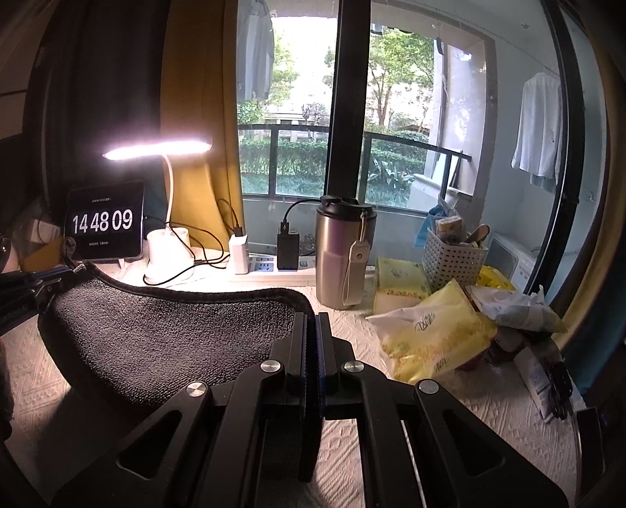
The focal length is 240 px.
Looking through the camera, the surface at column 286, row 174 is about 202.4 cm away.
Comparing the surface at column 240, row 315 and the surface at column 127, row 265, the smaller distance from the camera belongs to the surface at column 240, row 315.
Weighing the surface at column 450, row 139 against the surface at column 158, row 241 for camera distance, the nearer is the surface at column 158, row 241.
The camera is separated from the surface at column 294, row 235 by 41.1 cm.
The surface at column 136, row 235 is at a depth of 44.0 cm.
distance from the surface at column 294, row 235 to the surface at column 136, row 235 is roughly 36.5 cm
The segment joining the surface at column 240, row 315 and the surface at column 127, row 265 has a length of 45.0 cm.
